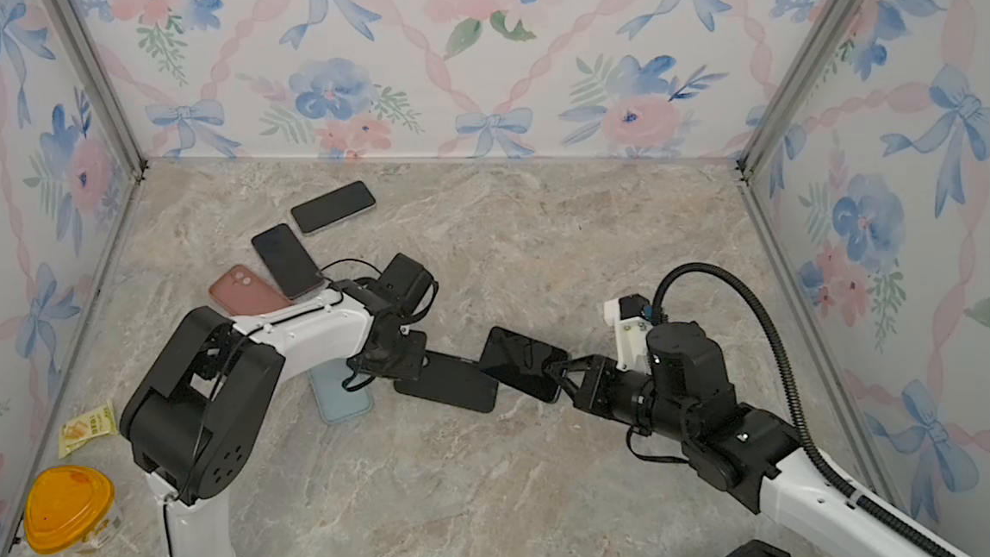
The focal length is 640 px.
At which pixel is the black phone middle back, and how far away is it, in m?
(293, 268), 1.086 m
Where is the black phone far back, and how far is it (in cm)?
(320, 212), 115.0 cm
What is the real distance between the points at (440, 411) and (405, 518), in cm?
15.2
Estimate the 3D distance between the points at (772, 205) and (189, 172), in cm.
110.7
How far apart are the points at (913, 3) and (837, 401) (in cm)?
57.2
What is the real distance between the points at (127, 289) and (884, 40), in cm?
121.8
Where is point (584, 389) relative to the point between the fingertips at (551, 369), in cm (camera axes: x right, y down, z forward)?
1.6, 0.2, -9.3
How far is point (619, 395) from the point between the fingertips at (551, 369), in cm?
11.8
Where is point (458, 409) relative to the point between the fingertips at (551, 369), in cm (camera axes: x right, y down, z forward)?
-10.9, 8.1, 11.1
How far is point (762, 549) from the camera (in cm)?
68.7
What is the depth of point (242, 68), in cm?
110.5
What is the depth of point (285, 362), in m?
0.519
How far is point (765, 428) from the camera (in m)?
0.599
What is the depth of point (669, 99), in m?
1.168
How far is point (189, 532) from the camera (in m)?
0.557
